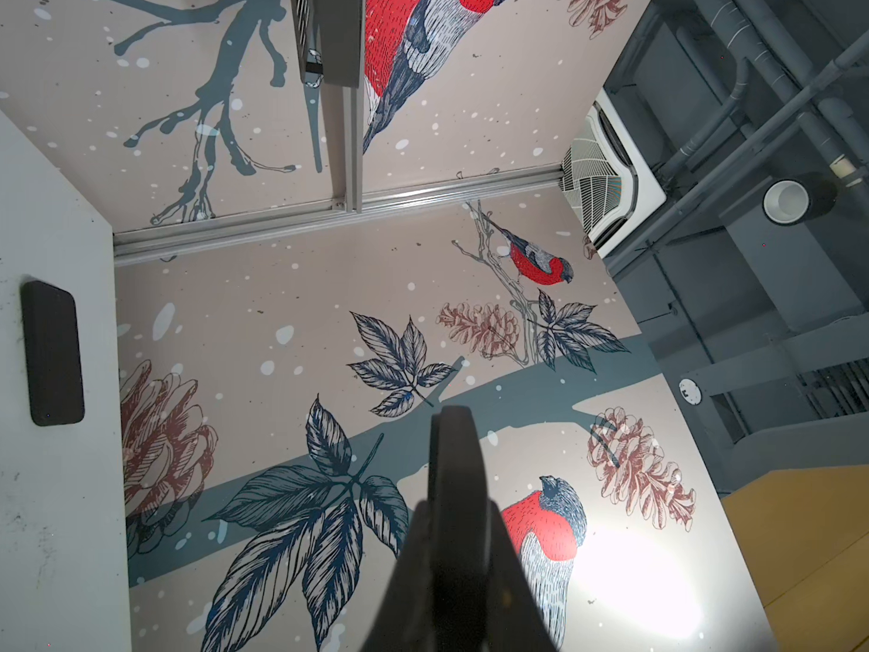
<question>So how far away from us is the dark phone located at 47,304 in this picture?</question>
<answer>450 mm</answer>
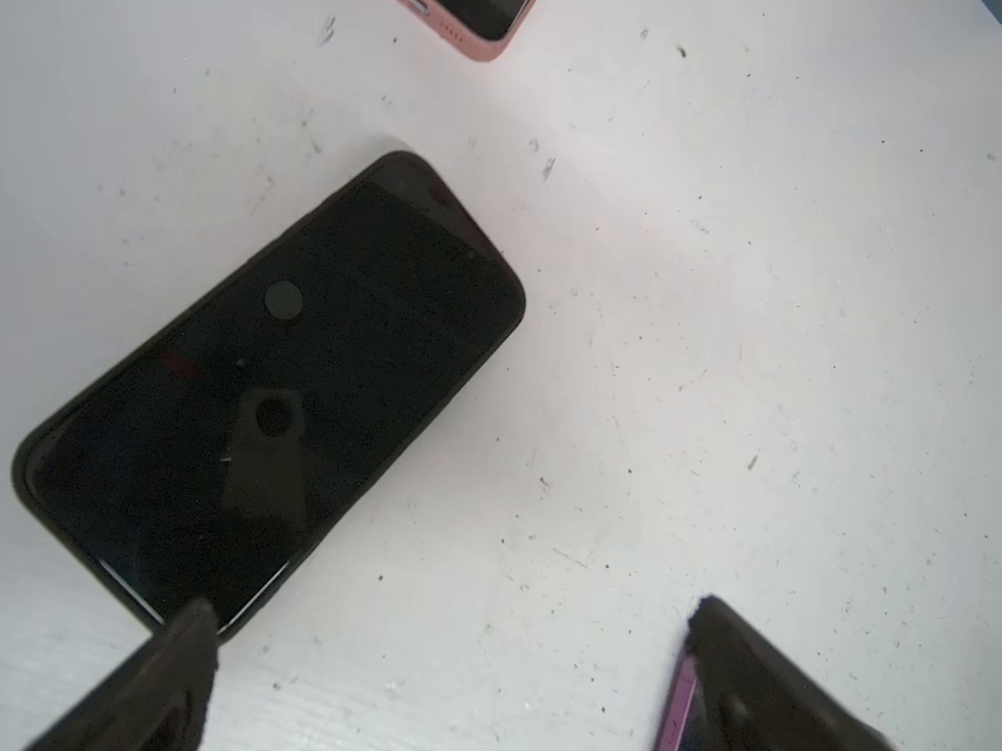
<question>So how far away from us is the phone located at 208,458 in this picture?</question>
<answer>141 mm</answer>
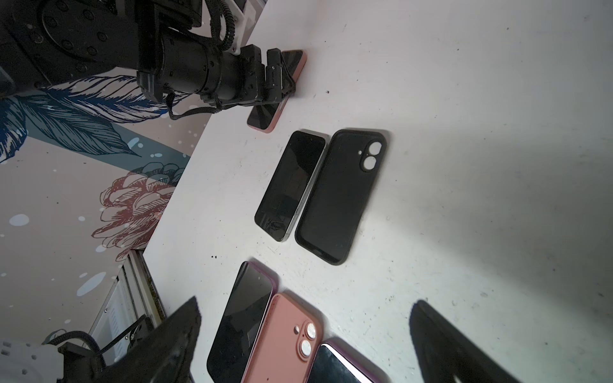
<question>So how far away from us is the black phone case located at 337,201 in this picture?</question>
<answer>261 mm</answer>
